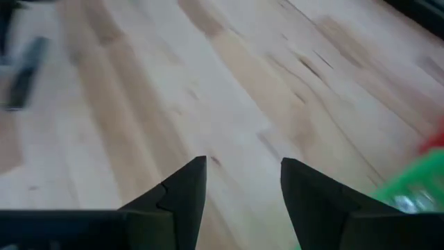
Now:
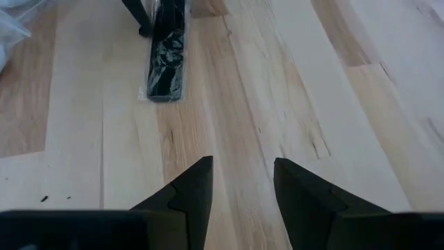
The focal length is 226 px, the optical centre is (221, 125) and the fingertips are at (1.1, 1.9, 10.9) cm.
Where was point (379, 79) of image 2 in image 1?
[231, 38]
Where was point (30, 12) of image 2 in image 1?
out of view
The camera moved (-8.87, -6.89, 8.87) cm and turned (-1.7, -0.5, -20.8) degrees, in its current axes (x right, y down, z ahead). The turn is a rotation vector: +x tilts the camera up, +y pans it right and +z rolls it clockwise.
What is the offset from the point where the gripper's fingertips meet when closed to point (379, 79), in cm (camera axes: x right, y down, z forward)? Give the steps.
In image 1: (231, 38)
Lens distortion: small
Corrected for the turn = (231, 38) rotated by (1.7, 0.5, 20.8) degrees = (265, 40)
Disparity in x = 265 - 379 = -114 px
Pixels from centre = 265 - 221 = 44 px
Depth = (focal length × move right - pixels from centre × move ahead) / disparity = (226 × (-8.87) - 44 × 8.87) / (-114) = (-2004.62 - 390.28) / (-114) = -2394.9 / (-114) = 21.0 cm
Right of the camera = (x - centre x) × depth / focal length = (379 - 221) × 21.0 / 226 = 14.7 cm
Down from the camera = (y - centre y) × depth / focal length = (79 - 125) × 21.0 / 226 = -4.3 cm
Offset = (right, down, depth) - fingertips = (14.7, -4.3, 21.0) - (1.1, 1.9, 10.9) = (13.6, -6.2, 10.1) cm
Would closing now pinch that exact spot? no
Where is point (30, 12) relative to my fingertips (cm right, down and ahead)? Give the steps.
In image 1: out of view, so can't triangulate
Depth by eye ≈ 21.6 cm
Right of the camera ≈ -18.5 cm
Down from the camera ≈ -10.9 cm
Offset = (right, down, depth) - fingertips = (-18.5, -10.9, 21.6) - (1.1, 1.9, 10.9) = (-19.6, -12.8, 10.7) cm
Would closing now pinch that exact spot? no
